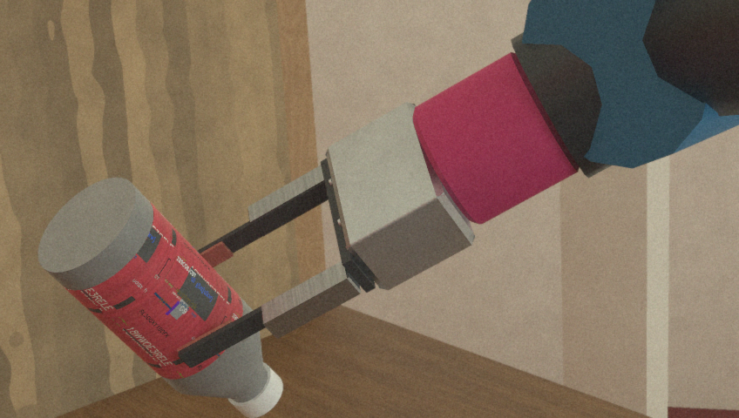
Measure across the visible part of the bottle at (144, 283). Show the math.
Real size ≈ 16.8 cm
Edges: (65, 204), (270, 409)
Size in the image = √((270 - 65)² + (409 - 204)²) = 290 px
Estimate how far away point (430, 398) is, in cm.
124.7
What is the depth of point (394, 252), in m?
0.64
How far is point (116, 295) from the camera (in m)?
0.65
